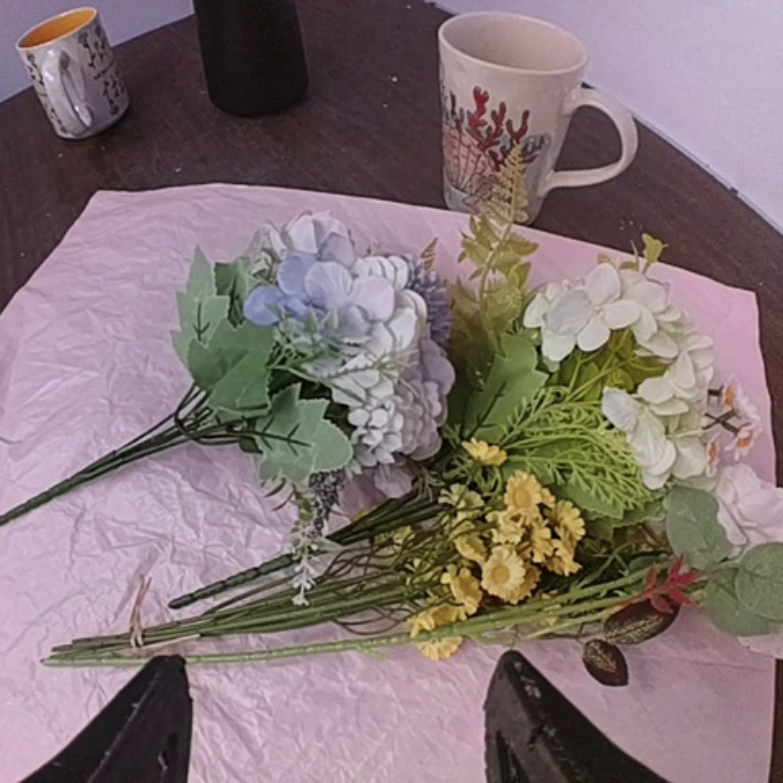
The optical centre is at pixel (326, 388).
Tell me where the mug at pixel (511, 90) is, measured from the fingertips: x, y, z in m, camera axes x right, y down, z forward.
(0.102, -0.221, 0.177)
